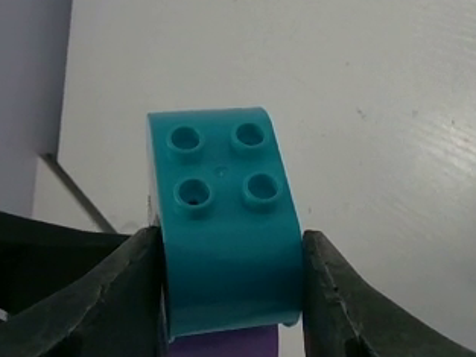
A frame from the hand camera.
20 mm of clearance, enough for the teal lego at (x=222, y=208)? Write 1 for yes and 0 for no.
0

Please, the length of the teal lego at (x=222, y=208)?
56 mm

